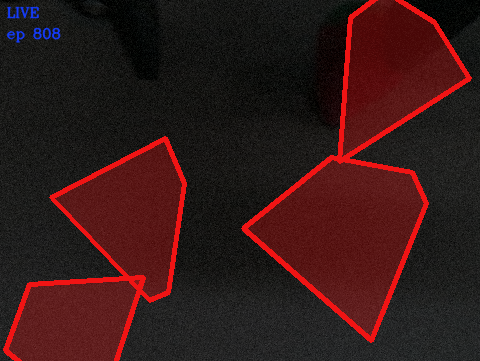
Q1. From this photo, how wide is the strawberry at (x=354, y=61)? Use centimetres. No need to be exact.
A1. 2 centimeters.

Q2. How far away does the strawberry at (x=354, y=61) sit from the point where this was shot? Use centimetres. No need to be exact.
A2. 14 centimeters.

